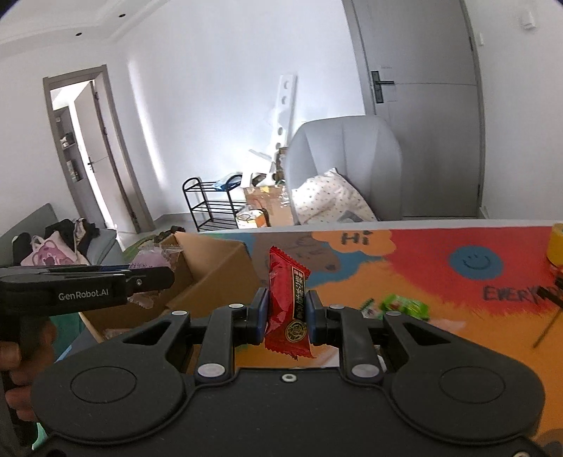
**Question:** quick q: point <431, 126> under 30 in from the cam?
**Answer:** no

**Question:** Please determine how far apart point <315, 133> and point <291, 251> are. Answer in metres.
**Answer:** 0.710 m

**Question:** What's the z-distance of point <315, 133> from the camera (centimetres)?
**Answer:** 102.6 cm

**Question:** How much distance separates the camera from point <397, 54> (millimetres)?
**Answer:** 1364 mm

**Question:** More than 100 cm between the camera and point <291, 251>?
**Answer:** no

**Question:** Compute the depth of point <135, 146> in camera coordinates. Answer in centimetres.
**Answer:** 244.4 cm

